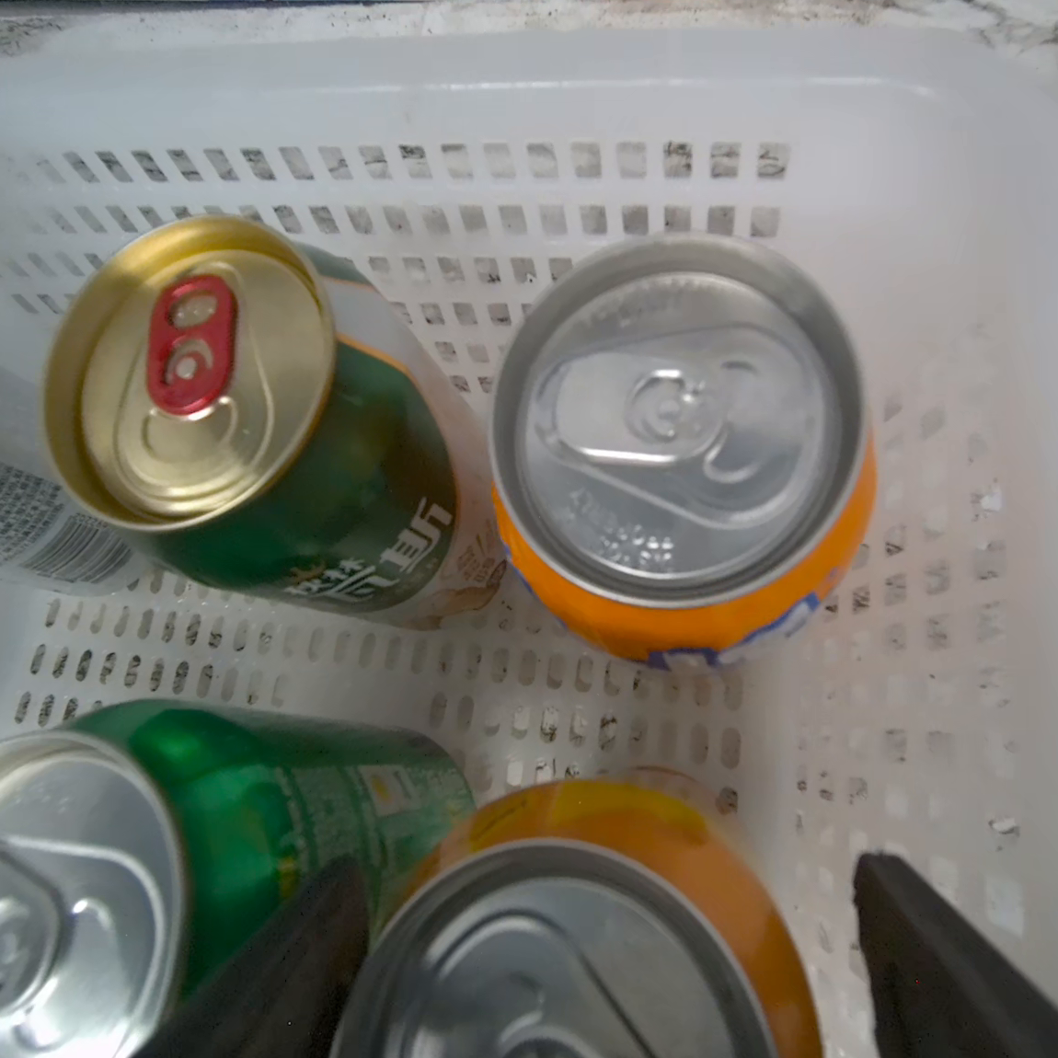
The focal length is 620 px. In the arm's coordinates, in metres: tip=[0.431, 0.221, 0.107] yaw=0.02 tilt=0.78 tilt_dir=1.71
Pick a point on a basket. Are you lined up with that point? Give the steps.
Basket: pixel (965, 725)
Going straight down, the gripper lands at: (602, 900)
Gap right in the image ≈ 0.062 m
Gap up in the image ≈ 0.026 m
Image right, in the arm's axes = (cos(yaw), sin(yaw)) = (cos(0.02), sin(0.02)) = (1.000, 0.020)
Image up, in the arm's axes = (-sin(yaw), cos(yaw)) = (-0.020, 1.000)
Move = gap right × image right + gap up × image up = 0.062 × (1.000, 0.020) + 0.026 × (-0.020, 1.000) = (0.061, 0.027) m
New position = tip + move = (0.431, 0.221) + (0.061, 0.027) = (0.492, 0.248) m
Distance to move = √(0.061² + 0.027²) = 0.067 m
Lined up (within 0.02 m)? 0.067 ≥ 0.02, so no
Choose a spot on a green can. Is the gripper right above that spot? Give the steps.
Green can: pixel (259, 426)
Going straight down, the gripper lands at: (602, 900)
Gap right in the image ≈ -0.052 m
Gap up in the image ≈ 0.065 m
Image right, in the arm's axes = (cos(yaw), sin(yaw)) = (cos(0.02), sin(0.02)) = (1.000, 0.020)
Image up, in the arm's axes = (-sin(yaw), cos(yaw)) = (-0.020, 1.000)
Move = gap right × image right + gap up × image up = -0.052 × (1.000, 0.020) + 0.065 × (-0.020, 1.000) = (-0.053, 0.064) m
New position = tip + move = (0.431, 0.221) + (-0.053, 0.064) = (0.378, 0.285) m
Distance to move = √((-0.053)² + 0.064²) = 0.083 m
Lined up (within 0.02 m)? 0.083 ≥ 0.02, so no
